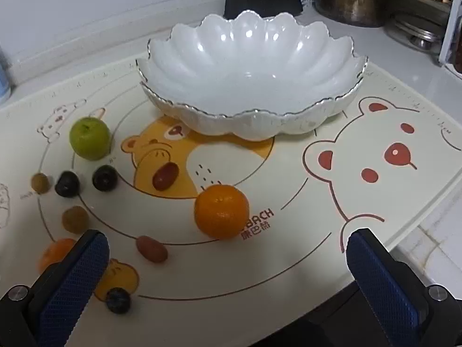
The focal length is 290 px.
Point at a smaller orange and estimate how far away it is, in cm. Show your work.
Location: (221, 208)
Edge pixels: (194, 212), (249, 212)
Span in pixels = 249 - 194 = 55 px
Actual span: about 4.5 cm
Distance = focal length * actual span / span in pixels = 290 * 4.5 / 55 = 23.7 cm
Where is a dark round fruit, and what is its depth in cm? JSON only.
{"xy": [104, 178], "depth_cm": 26.9}
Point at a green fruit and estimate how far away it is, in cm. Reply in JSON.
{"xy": [88, 133], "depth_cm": 28.9}
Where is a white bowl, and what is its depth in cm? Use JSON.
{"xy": [255, 78], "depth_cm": 41.3}
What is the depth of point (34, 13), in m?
0.437
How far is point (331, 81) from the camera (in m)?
0.367
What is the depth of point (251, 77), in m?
0.416
